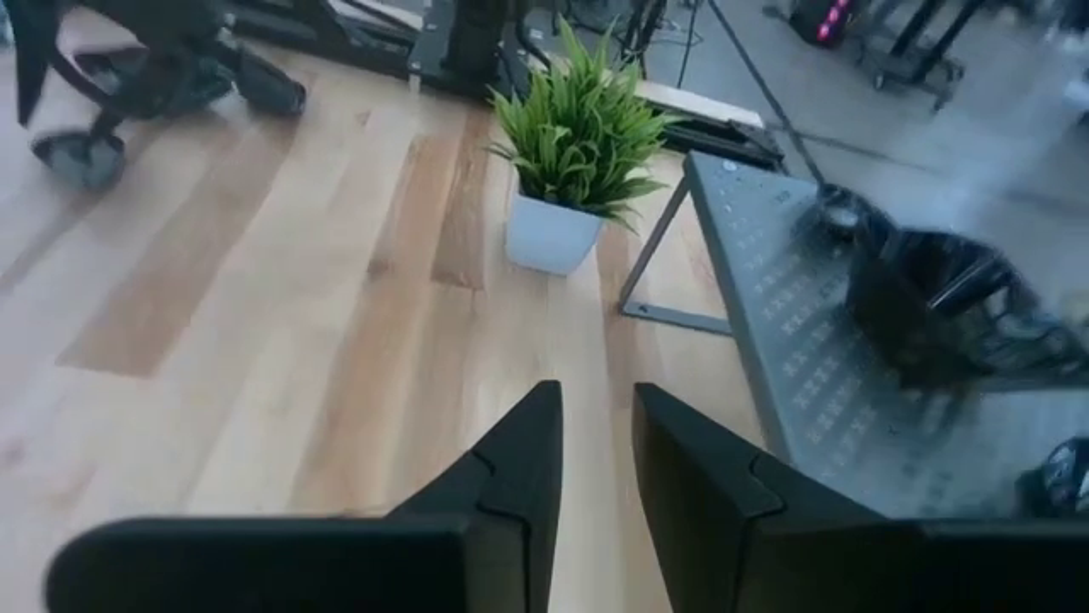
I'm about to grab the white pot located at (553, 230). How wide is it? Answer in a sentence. I'd say 63 millimeters.
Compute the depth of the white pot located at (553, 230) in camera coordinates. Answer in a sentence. It's about 402 millimeters away.
